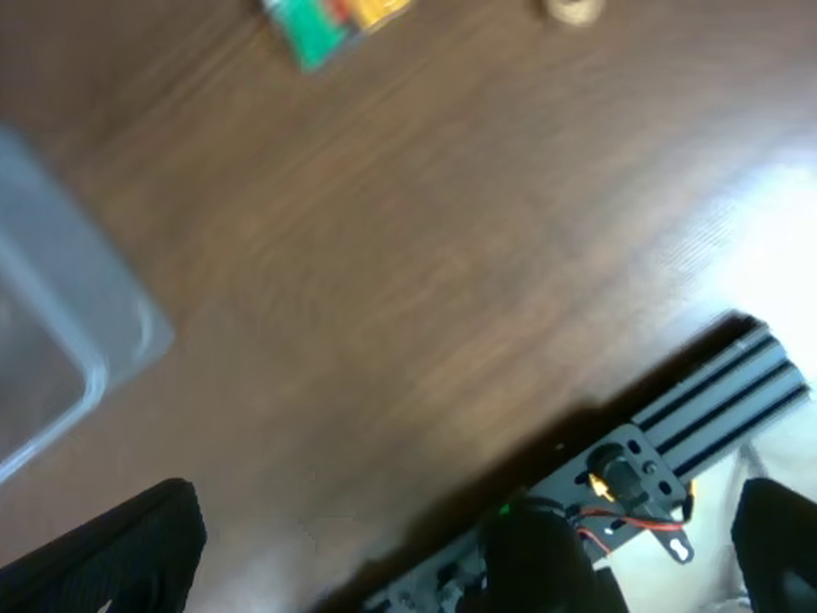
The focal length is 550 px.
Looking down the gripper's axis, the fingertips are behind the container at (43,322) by 24.9 cm.
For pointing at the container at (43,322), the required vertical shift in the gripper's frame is down.
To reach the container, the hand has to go left.
